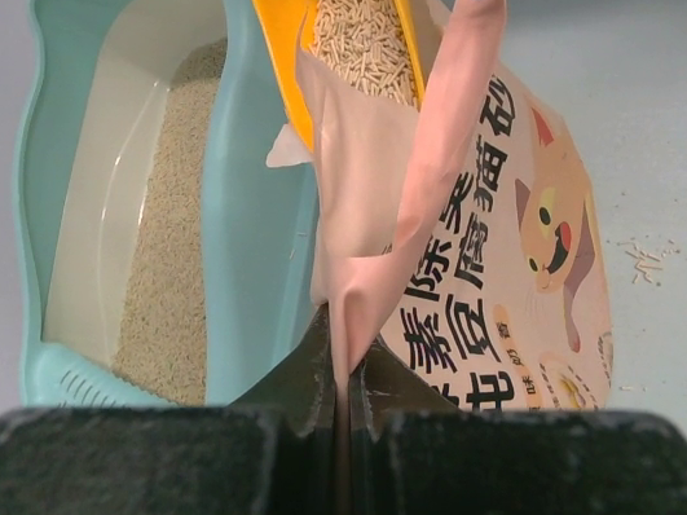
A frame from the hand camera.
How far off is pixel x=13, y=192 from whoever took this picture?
approx. 0.464 m
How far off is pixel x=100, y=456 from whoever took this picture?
approx. 0.033 m
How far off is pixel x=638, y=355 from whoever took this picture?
approx. 0.315 m
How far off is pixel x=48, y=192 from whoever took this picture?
approx. 0.498 m
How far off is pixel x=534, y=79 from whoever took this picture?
approx. 0.368 m
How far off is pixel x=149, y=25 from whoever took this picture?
approx. 0.515 m
